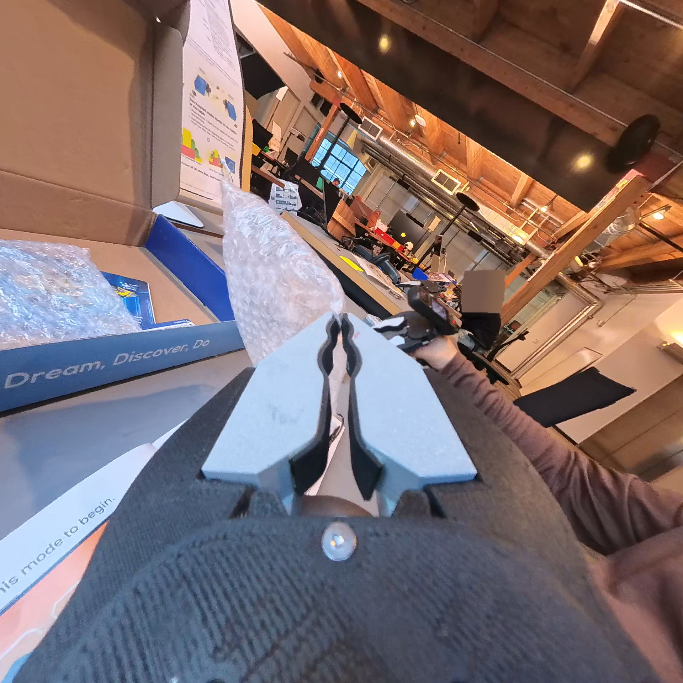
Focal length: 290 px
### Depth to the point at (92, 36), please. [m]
0.30 m

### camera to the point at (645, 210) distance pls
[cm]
425 cm

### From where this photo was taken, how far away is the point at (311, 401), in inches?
3 in

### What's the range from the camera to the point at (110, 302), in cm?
27 cm

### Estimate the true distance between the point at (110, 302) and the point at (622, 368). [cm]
680 cm

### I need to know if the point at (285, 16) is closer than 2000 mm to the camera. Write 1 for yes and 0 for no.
0

